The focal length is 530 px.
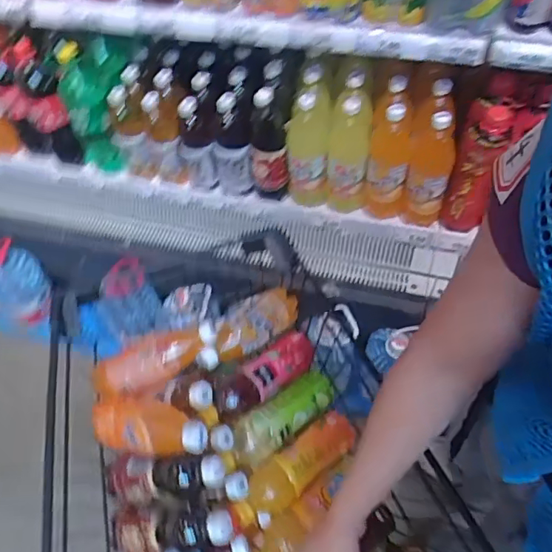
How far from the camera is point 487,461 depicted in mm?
692

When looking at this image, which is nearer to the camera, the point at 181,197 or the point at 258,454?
the point at 258,454

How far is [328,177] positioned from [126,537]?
77.8 cm

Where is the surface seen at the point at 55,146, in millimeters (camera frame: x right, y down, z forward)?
(-557, -326, 1331)

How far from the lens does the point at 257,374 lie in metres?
0.77

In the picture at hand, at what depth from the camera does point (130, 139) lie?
118.1cm

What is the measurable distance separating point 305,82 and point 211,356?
2.012ft

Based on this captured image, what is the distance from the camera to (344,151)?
1078 millimetres

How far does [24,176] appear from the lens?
1430 millimetres

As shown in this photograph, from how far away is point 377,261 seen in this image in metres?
1.19

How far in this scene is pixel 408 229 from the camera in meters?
1.17

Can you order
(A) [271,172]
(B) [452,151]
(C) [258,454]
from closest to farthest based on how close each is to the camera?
(C) [258,454] < (B) [452,151] < (A) [271,172]

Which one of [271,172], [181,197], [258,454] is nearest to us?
[258,454]

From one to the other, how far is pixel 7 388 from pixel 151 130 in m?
1.02

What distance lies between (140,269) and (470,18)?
83.8cm

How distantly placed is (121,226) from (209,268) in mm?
267

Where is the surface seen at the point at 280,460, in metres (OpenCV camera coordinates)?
(0.007, 0.259, 0.740)

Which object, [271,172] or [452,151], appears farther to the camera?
[271,172]

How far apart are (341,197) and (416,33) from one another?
388 mm

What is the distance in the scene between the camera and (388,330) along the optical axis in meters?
1.19

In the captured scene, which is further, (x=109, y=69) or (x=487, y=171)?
(x=109, y=69)

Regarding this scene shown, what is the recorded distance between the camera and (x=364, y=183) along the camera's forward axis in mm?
1124

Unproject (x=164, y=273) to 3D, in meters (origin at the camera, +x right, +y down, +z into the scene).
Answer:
(-0.262, -0.006, 1.238)
